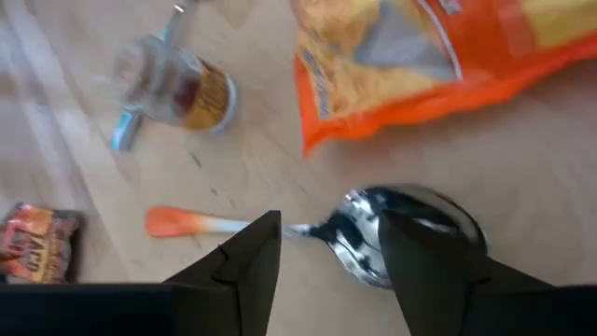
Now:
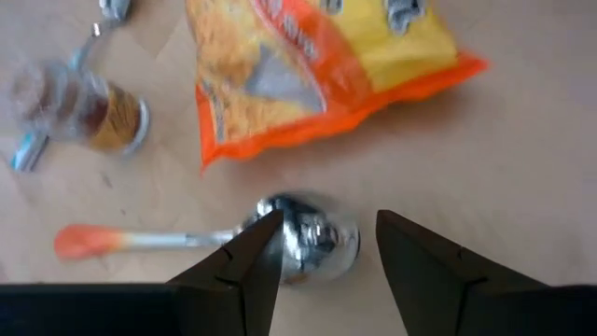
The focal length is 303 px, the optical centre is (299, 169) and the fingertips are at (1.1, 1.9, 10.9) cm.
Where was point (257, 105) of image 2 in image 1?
[369, 74]
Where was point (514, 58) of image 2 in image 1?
out of view
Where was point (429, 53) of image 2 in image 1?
out of view
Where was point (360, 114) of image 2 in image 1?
[515, 79]
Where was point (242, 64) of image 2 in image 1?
[354, 26]
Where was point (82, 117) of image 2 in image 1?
[177, 95]
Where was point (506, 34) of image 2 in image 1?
out of view
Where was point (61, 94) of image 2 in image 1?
[159, 73]
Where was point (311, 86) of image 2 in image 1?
[443, 47]
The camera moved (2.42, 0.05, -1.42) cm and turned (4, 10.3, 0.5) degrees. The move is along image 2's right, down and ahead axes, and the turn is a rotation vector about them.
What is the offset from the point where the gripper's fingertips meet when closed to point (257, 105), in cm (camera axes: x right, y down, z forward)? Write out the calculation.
Same point in image 1: (369, 74)
Lens distortion: small
Corrected for the turn = (369, 74) rotated by (-4, -10.3, -0.5) degrees = (312, 98)
Parallax in x = 312 - 257 = 55 px
Pixels from centre = 312 - 299 = 13 px
Depth = (focal length · move right - pixels from centre · move ahead) / parallax = (303 · 2.42 - 13 · (-1.42)) / 55 = (733.26 - (-18.46)) / 55 = 751.72 / 55 = 13.7 cm
Right of the camera = (x - centre x) · depth / focal length = (257 - 299) · 13.7 / 303 = -1.9 cm
Down from the camera = (y - centre y) · depth / focal length = (105 - 169) · 13.7 / 303 = -2.9 cm
Offset = (right, down, depth) - fingertips = (-1.9, -2.9, 13.7) - (1.1, 1.9, 10.9) = (-3.0, -4.8, 2.8) cm
Between the fingers? no
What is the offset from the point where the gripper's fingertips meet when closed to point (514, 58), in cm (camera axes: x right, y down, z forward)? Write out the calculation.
Same point in image 1: out of view, so can't triangulate
Depth ≈ 12.0 cm
Right of the camera = (x - centre x) · depth / focal length = (514 - 299) · 12.0 / 303 = 8.5 cm
Down from the camera = (y - centre y) · depth / focal length = (58 - 169) · 12.0 / 303 = -4.4 cm
Offset = (right, down, depth) - fingertips = (8.5, -4.4, 12.0) - (1.1, 1.9, 10.9) = (7.4, -6.3, 1.1) cm
Between the fingers? no
